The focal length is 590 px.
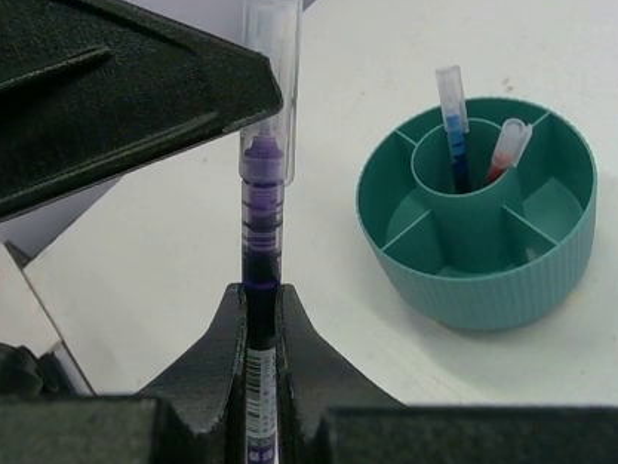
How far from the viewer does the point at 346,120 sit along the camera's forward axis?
0.591 meters

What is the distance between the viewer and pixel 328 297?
0.481 metres

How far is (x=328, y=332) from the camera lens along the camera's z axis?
18.20 inches

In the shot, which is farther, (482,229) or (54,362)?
(54,362)

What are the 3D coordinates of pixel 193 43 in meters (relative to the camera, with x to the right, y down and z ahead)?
(-0.023, -0.037, 0.113)

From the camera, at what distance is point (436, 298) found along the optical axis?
1.222 ft

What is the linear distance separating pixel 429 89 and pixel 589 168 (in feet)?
0.790

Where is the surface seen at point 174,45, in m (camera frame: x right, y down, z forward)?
(-0.027, -0.037, 0.113)

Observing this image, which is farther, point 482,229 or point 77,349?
point 77,349

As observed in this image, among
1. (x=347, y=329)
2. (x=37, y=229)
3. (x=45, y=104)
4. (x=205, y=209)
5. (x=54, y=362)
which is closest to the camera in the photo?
(x=45, y=104)

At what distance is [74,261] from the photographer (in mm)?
615

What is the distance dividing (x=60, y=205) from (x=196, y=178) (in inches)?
7.40

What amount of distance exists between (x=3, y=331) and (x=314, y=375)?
594 mm

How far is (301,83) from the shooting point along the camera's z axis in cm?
64.8

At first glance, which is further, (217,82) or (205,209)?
(205,209)

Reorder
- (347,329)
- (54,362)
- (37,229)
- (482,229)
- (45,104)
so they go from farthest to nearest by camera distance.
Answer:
1. (37,229)
2. (54,362)
3. (347,329)
4. (482,229)
5. (45,104)

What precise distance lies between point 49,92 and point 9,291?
1.901 ft

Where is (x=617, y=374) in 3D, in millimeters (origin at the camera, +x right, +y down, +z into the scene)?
(192, 89, 377)

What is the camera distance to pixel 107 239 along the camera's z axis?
0.616m

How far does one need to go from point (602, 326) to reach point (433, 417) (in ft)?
1.345

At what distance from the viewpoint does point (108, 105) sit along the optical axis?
0.114 metres

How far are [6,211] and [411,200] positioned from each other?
1.238ft

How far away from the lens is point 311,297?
48.7 cm
